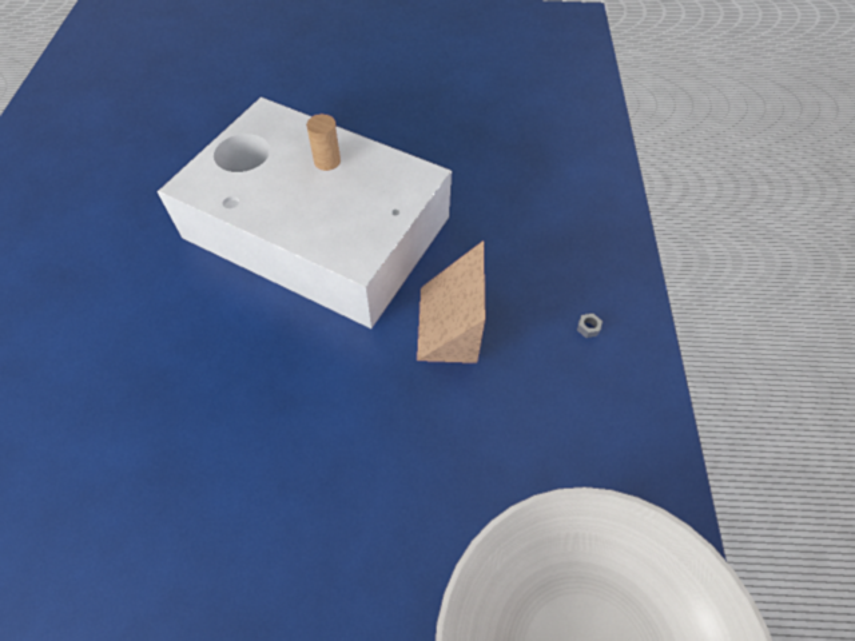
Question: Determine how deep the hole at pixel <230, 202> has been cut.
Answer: 0.4cm

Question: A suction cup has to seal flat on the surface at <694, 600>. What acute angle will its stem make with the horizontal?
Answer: 43 deg

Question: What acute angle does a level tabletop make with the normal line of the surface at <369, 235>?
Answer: 90 deg

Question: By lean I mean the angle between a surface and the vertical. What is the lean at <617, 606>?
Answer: 86 deg

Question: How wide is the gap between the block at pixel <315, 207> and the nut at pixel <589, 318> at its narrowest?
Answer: 14.2cm

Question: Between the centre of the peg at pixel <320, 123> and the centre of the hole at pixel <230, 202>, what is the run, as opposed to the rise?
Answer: 8.5cm

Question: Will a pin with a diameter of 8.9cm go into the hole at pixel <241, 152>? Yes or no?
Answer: no

